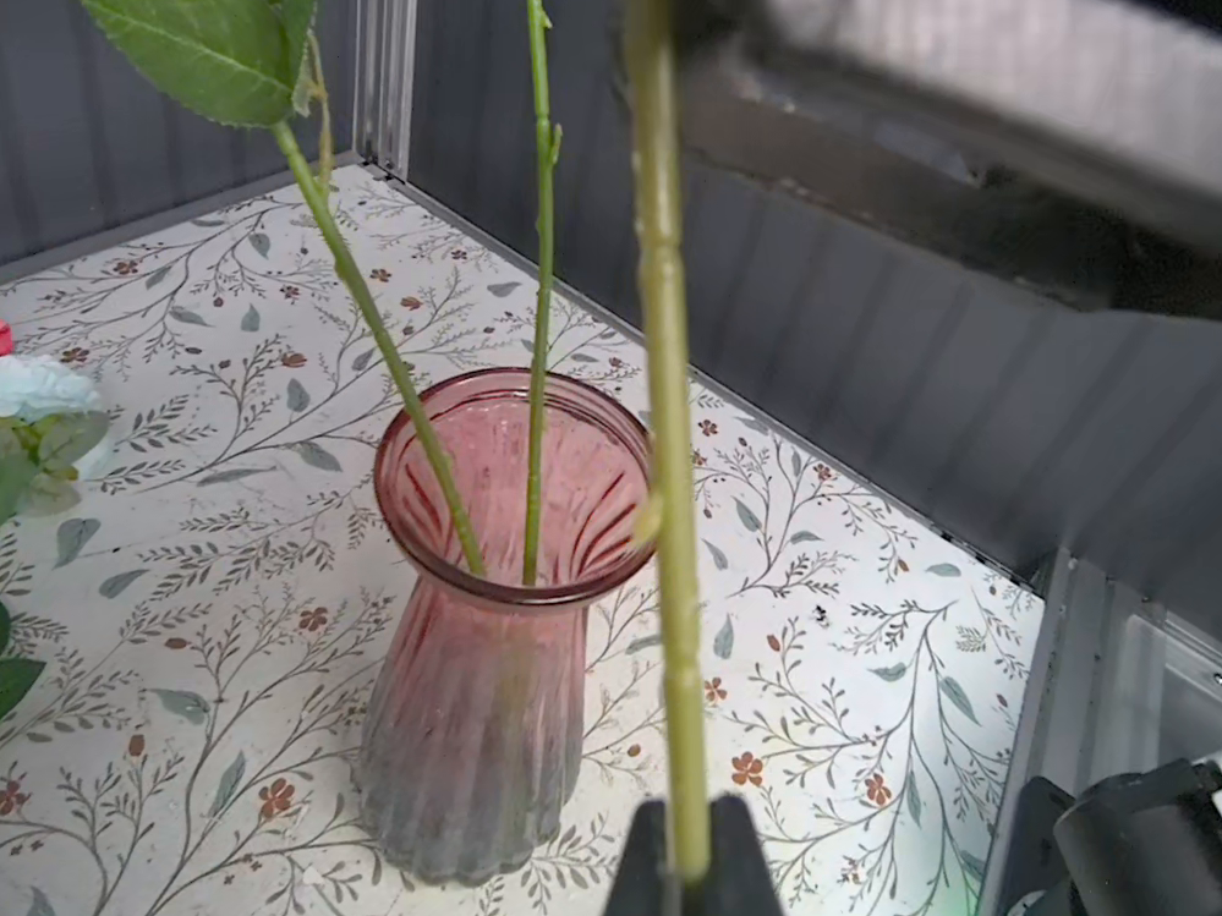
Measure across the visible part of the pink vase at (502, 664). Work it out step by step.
Physical size ≈ 21.2 cm
Endpoints: (490, 876), (520, 369)
Apparent size = √((520 - 490)² + (876 - 369)²) = 508 px
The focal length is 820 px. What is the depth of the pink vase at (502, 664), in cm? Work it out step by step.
Depth = focal length · physical size / apparent size = 820 · 21.2 / 508 = 34.2 cm
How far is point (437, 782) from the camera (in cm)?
32.6
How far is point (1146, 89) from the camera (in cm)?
5.3
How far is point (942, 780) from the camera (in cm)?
48.4
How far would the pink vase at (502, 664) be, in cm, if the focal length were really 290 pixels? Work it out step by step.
Depth = focal length · physical size / apparent size = 290 · 21.2 / 508 = 12.1 cm
